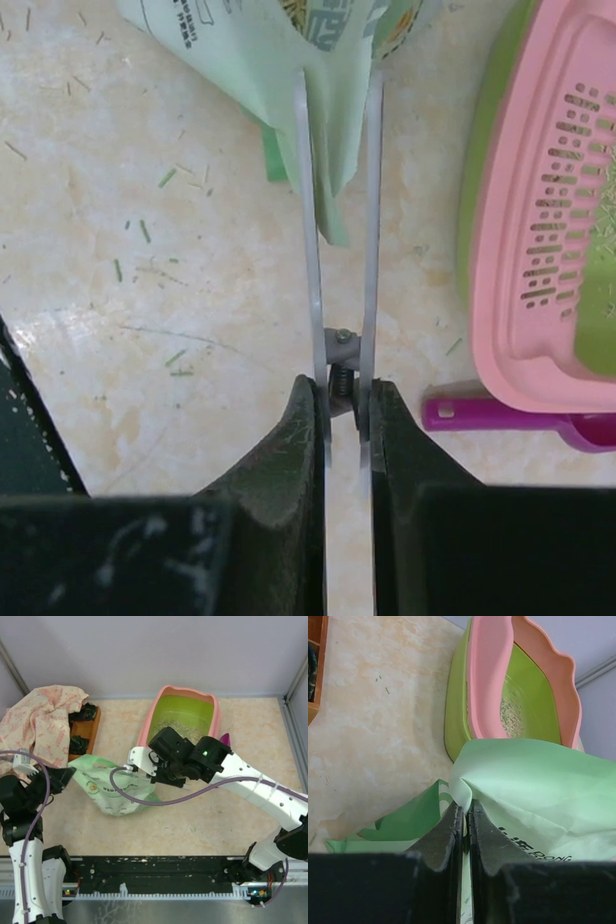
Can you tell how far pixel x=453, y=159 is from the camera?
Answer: Roughly 0.367 metres
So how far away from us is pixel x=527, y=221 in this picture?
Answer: Roughly 0.282 metres
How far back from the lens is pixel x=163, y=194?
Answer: Roughly 0.345 metres
